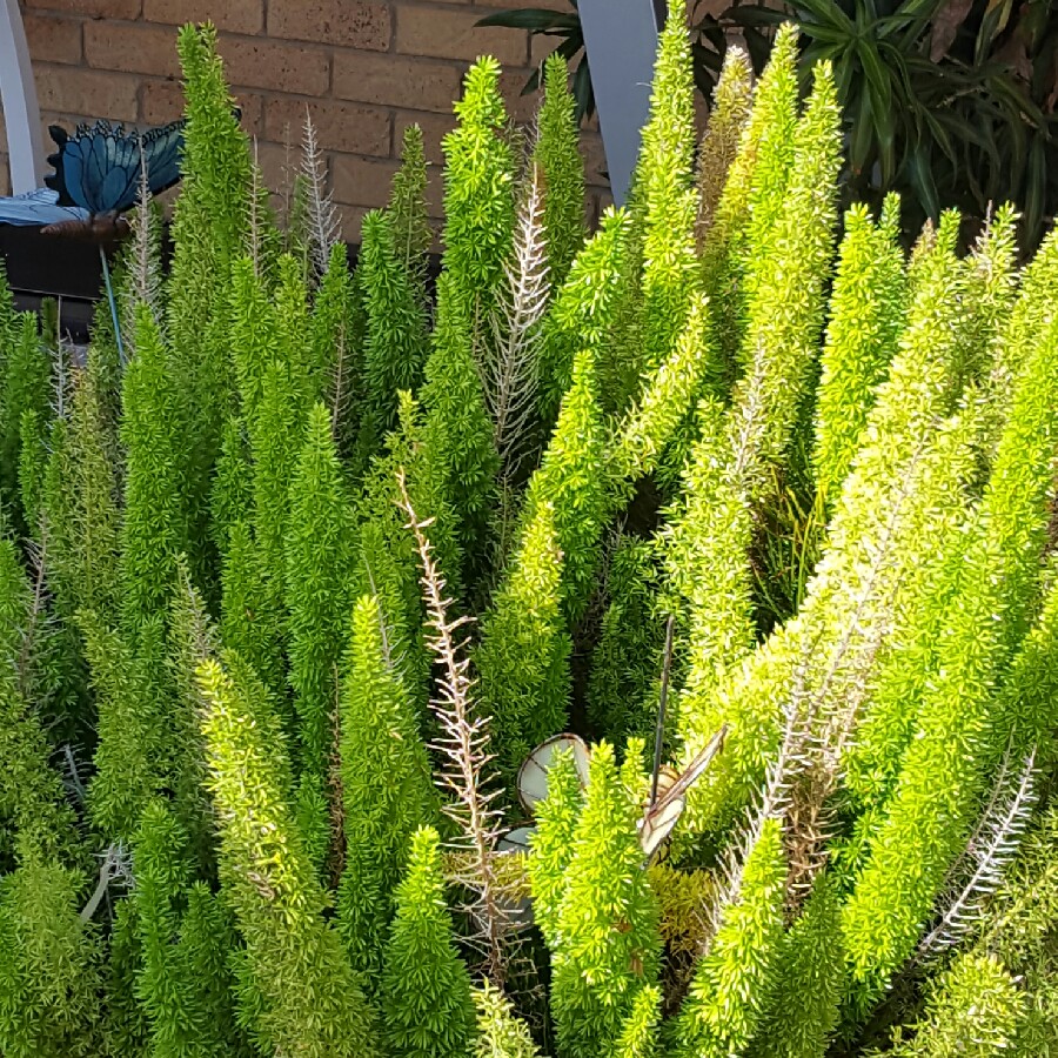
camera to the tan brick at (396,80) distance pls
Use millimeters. about 3545 millimeters
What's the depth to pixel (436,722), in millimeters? about 769 millimeters
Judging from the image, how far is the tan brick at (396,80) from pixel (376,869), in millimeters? about 2994 millimeters
